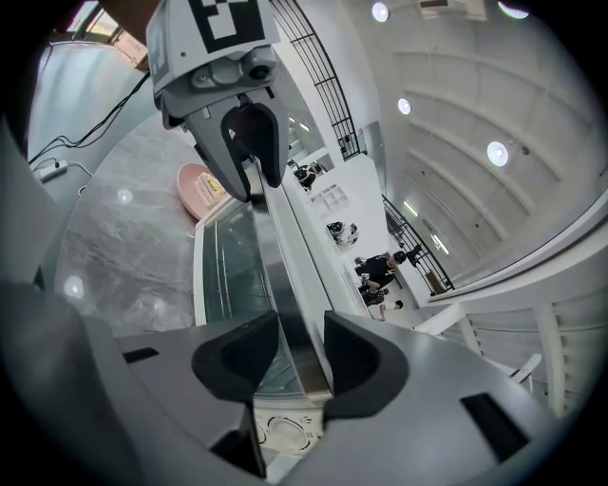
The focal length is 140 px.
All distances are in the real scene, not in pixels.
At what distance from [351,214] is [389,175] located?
3588mm

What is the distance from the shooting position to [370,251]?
3.499 m

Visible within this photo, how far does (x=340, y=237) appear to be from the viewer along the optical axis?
11.456 feet

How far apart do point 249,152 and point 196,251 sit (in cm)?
23.3

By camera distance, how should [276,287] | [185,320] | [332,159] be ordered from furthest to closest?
[332,159] → [185,320] → [276,287]

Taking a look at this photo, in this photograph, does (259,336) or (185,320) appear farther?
(185,320)

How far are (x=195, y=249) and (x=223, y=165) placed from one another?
24.2cm

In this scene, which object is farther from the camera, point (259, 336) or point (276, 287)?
point (276, 287)

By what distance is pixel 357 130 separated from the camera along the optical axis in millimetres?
4205

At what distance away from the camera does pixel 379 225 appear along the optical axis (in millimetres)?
3605

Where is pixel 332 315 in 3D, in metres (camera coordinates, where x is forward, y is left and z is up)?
(0.084, -0.018, -0.047)

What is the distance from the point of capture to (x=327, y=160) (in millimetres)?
5037

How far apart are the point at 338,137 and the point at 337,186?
1.877 meters

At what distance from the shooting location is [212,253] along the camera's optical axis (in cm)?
23.4

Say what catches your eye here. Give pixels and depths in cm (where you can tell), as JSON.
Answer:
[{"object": "glass door", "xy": [229, 276]}, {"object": "handle", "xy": [286, 286], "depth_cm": 10.1}]

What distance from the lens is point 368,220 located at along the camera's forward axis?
373.6cm

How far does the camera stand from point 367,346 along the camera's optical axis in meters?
0.049

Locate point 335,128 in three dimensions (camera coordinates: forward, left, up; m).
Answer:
(4.057, -1.107, 3.816)
